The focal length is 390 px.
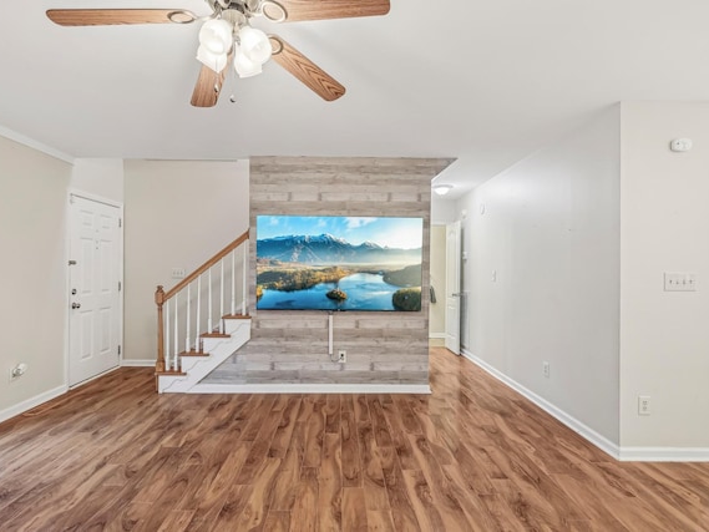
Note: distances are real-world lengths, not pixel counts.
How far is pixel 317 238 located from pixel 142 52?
91.2 inches

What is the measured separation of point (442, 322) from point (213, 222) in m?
4.41

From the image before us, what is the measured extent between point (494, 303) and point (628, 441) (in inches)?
89.2

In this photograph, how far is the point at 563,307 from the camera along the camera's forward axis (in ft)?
11.2

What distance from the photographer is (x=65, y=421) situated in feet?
10.5

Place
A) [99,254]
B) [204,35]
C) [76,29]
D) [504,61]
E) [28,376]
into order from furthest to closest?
[99,254]
[28,376]
[504,61]
[76,29]
[204,35]

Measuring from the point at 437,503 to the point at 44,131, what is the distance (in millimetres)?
4129

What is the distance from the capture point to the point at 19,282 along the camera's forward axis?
3.39m

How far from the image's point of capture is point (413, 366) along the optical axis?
4207mm

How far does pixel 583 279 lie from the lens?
3.17m

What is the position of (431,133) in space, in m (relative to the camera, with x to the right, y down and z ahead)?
(0.66, -1.13, 3.40)

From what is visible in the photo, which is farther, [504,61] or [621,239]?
[621,239]

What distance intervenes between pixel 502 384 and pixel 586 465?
1862 millimetres

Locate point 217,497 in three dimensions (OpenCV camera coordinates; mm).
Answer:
(-769, 1298, 2170)

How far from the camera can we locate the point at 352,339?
4185 mm

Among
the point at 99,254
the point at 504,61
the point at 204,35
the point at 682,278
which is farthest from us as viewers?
the point at 99,254

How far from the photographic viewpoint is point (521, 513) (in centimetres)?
211

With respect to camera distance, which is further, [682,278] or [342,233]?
[342,233]

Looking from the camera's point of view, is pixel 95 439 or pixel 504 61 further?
pixel 95 439

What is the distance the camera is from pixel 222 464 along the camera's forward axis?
8.34ft

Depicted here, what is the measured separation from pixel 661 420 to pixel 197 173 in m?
5.34

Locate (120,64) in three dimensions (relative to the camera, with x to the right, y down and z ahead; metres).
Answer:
(-1.37, -1.18, 2.25)

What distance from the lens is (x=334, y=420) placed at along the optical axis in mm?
3330
